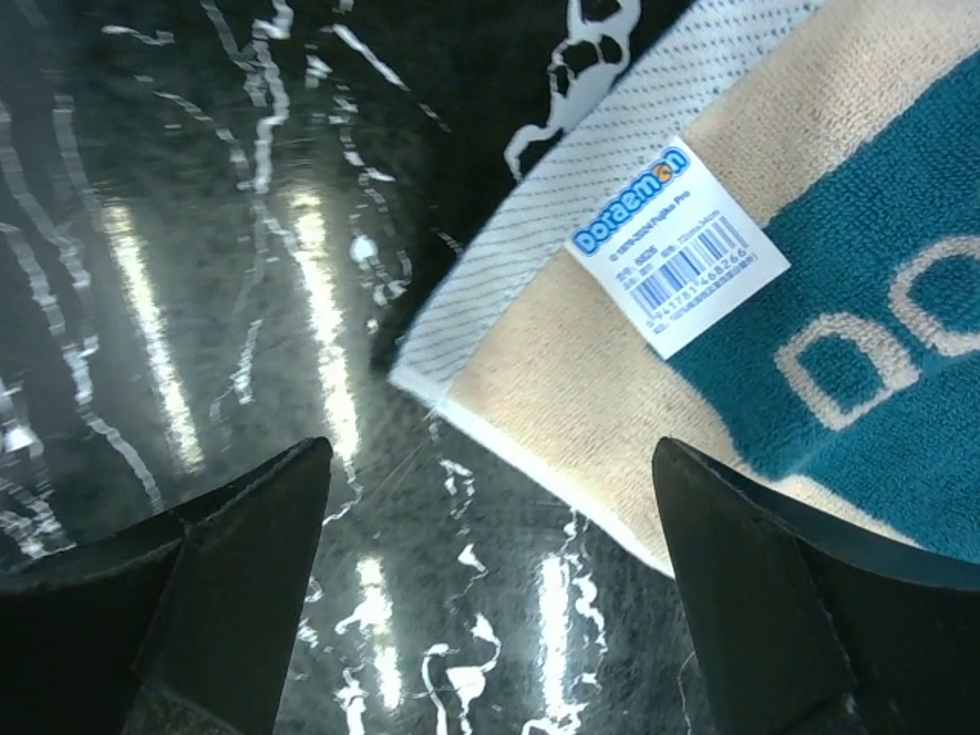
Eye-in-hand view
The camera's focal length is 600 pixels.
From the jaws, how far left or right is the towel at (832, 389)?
right: 3.1 inches
